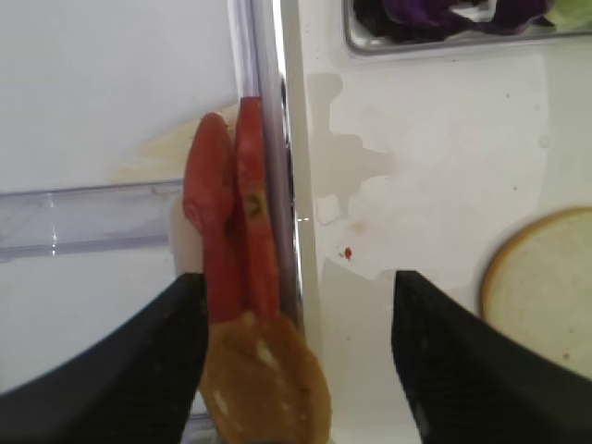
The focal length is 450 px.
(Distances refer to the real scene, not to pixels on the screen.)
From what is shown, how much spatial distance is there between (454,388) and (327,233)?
0.159m

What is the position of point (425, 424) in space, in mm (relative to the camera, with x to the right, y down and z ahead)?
(27, 48, 97)

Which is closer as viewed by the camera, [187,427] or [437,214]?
[437,214]

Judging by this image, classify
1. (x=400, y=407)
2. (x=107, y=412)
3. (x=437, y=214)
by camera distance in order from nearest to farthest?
(x=107, y=412)
(x=437, y=214)
(x=400, y=407)

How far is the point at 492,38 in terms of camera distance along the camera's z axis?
8.44 inches

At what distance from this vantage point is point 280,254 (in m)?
0.217

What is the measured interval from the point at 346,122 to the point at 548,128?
98mm

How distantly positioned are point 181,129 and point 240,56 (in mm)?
46

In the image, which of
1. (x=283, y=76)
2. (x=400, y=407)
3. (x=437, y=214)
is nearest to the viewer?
(x=283, y=76)

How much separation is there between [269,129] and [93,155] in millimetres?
91

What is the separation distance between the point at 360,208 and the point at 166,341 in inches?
6.26

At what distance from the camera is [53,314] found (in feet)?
0.824

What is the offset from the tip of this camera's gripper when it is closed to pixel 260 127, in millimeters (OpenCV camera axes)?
(-15, -56, 52)

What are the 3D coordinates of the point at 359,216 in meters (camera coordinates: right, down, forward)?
(0.032, 0.009, 0.236)

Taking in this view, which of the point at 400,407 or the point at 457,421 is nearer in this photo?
the point at 457,421

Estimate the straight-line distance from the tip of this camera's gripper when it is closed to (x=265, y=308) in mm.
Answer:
65

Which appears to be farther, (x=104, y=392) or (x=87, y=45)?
(x=87, y=45)

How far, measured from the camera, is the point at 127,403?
69mm

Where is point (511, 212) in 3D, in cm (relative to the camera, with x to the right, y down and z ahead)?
(11.0, 0.6, 23.3)

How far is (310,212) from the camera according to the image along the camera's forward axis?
235mm

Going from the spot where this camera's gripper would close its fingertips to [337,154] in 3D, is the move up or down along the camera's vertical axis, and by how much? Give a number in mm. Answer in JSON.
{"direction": "up", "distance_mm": 51}

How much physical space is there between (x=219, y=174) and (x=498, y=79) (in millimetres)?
141

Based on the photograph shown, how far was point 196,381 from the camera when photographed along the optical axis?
0.110 meters

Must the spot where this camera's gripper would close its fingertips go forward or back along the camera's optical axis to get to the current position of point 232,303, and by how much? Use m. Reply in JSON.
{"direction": "forward", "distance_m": 0.071}

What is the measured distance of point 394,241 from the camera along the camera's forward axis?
0.782 feet

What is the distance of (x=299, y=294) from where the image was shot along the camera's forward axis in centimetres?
22.2

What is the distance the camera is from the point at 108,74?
0.729 feet
